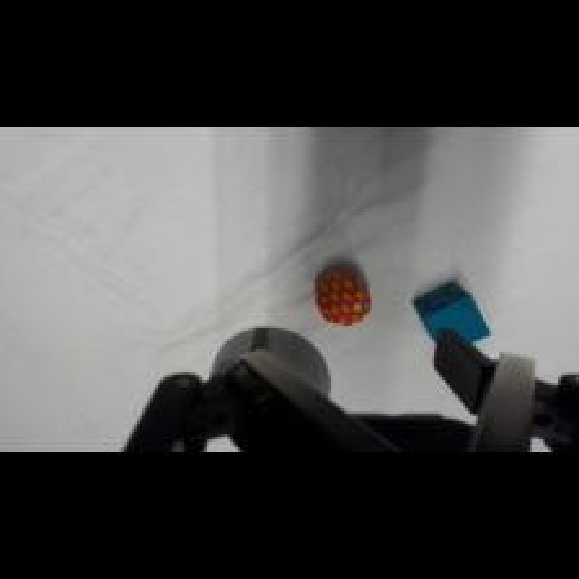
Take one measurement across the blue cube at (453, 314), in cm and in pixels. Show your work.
Actual span ≈ 5.8 cm
Edge pixels: (426, 330), (474, 304)
Span in pixels = √((474 - 426)² + (330 - 304)²) = 55 px
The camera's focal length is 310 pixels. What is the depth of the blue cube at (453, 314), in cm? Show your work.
Depth = focal length · actual span / span in pixels = 310 · 5.8 / 55 = 32.7 cm
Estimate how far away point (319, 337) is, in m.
0.43
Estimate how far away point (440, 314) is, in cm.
35.1
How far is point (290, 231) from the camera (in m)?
0.39
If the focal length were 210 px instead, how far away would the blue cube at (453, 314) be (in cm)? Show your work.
Depth = focal length · actual span / span in pixels = 210 · 5.8 / 55 = 22.1 cm
